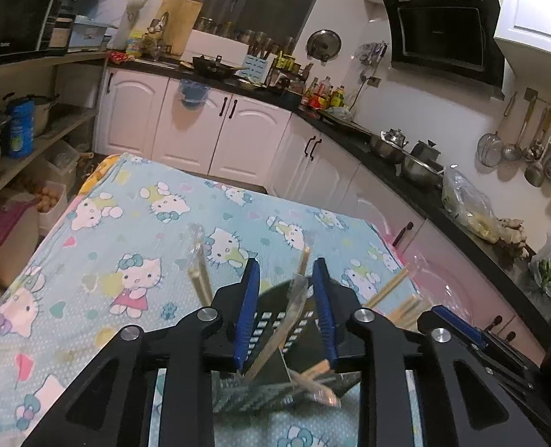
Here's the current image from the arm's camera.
distance camera the spot at pixel (180, 144)
A. 75 cm B. 153 cm
Answer: B
Between the black kitchen counter seen at (430, 190) and the spot at pixel (329, 10), which is at greater depth?
A. the black kitchen counter seen at (430, 190) B. the spot at pixel (329, 10)
Answer: B
Which one's nearer, the Hello Kitty tablecloth seen at (127, 240) or the spot at pixel (323, 308)?
A. the spot at pixel (323, 308) B. the Hello Kitty tablecloth seen at (127, 240)
Answer: A
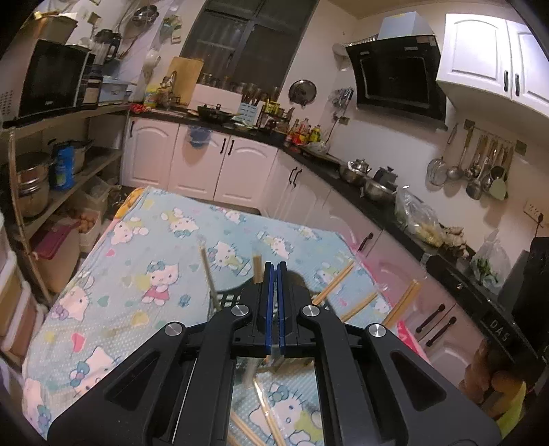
distance camera the light blue cartoon cloth seen at (144, 260)
A. 69 cm B. 21 cm C. 38 cm
Answer: C
Between the spot at pixel (372, 329) and the spot at pixel (283, 113), which is at greater depth?
A. the spot at pixel (283, 113) B. the spot at pixel (372, 329)
Answer: A
Which one's nearer, the spot at pixel (236, 99) or the spot at pixel (396, 108)?
A. the spot at pixel (236, 99) B. the spot at pixel (396, 108)
Answer: B
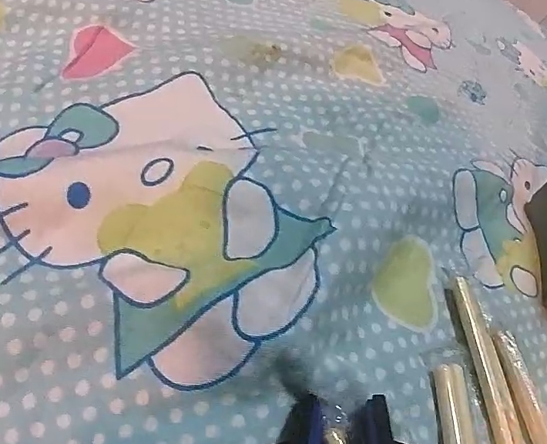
distance camera the tablecloth seen at (34, 271)
A. 11 cm B. 29 cm C. 7 cm D. 18 cm
Answer: A
Between the spot at pixel (296, 118) and the spot at pixel (70, 355), which is at greater depth?
A. the spot at pixel (70, 355) B. the spot at pixel (296, 118)
Answer: B
Which one's nearer, the spot at pixel (52, 378) or the spot at pixel (226, 157)?
A. the spot at pixel (226, 157) B. the spot at pixel (52, 378)
Answer: B
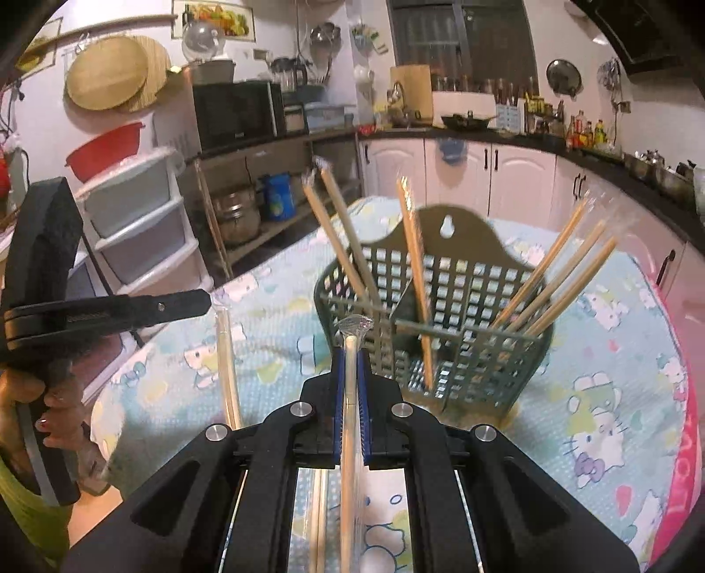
distance camera the spot at pixel (473, 327)
A. 6 cm B. 10 cm C. 3 cm D. 16 cm
Answer: D
Between the spot at pixel (513, 360) and the spot at pixel (210, 347), which is at greater depth?
A. the spot at pixel (513, 360) B. the spot at pixel (210, 347)
Answer: B
Which one's nearer, the spot at pixel (397, 202) or the spot at pixel (467, 284)?
A. the spot at pixel (397, 202) B. the spot at pixel (467, 284)
Answer: B
